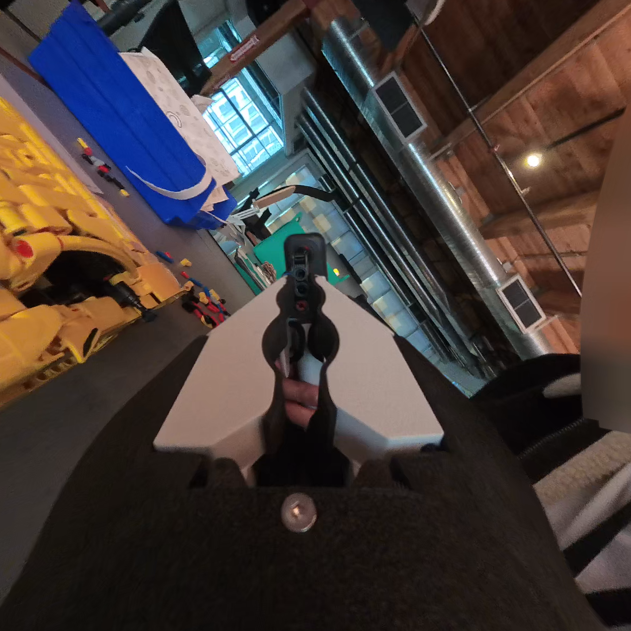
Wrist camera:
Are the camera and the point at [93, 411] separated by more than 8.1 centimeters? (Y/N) Y
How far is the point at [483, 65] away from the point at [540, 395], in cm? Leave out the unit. 381.1
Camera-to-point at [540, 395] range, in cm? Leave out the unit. 30.9
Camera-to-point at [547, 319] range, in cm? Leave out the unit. 377.9
